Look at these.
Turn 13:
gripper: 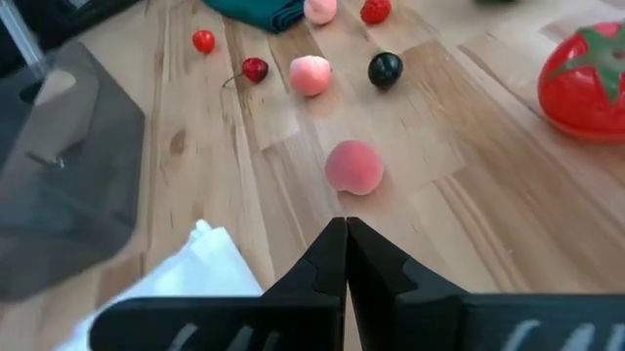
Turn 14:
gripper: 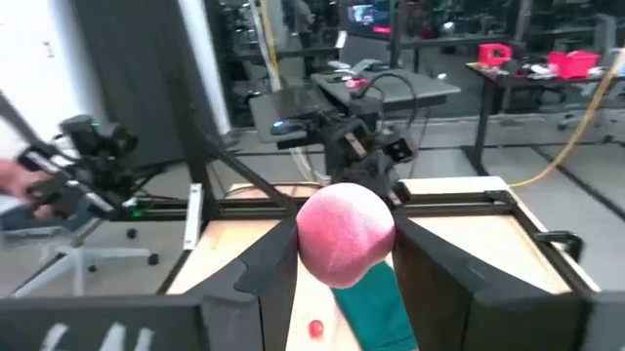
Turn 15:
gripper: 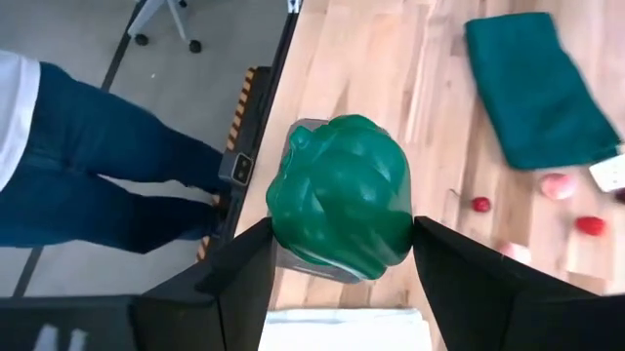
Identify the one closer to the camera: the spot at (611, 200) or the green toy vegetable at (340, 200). green toy vegetable at (340, 200)
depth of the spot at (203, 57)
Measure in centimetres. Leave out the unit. 176.1
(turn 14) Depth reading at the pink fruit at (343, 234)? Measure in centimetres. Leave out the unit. 9.8
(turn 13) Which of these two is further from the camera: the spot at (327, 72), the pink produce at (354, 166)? spot at (327, 72)
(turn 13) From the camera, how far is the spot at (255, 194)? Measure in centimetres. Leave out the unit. 22.2
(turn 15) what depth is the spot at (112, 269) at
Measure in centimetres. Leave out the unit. 149.3
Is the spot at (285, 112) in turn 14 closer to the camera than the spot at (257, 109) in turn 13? no
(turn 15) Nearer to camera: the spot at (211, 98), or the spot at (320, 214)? spot at (320, 214)
